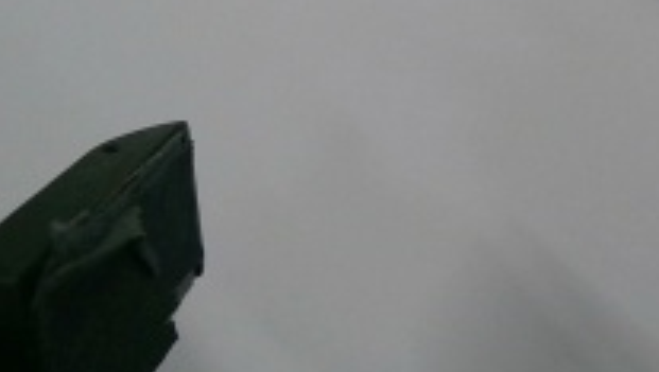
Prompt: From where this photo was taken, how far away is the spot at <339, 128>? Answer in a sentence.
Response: The depth of the spot at <339, 128> is 174 millimeters.

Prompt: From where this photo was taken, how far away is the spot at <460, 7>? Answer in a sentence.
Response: The depth of the spot at <460, 7> is 185 millimeters.

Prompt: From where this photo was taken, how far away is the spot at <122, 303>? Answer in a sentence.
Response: The depth of the spot at <122, 303> is 80 millimeters.

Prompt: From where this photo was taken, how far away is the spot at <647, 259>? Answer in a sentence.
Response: The depth of the spot at <647, 259> is 144 millimeters.

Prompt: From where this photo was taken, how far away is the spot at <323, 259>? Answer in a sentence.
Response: The depth of the spot at <323, 259> is 159 millimeters.

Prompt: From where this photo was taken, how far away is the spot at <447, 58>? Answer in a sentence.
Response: The depth of the spot at <447, 58> is 178 millimeters.

